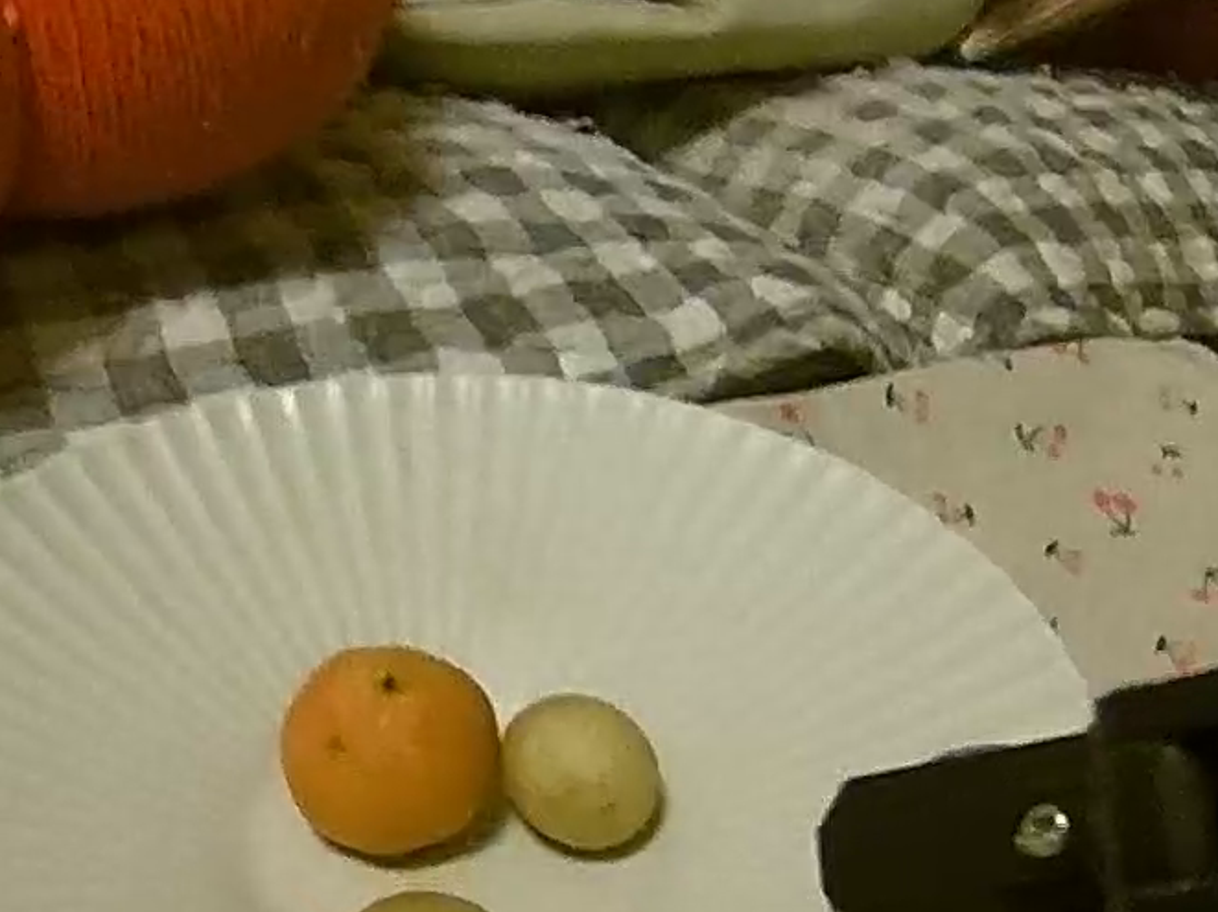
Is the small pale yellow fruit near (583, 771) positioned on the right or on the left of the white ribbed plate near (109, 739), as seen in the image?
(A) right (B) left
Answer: A
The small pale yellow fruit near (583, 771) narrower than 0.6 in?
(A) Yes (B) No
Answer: B
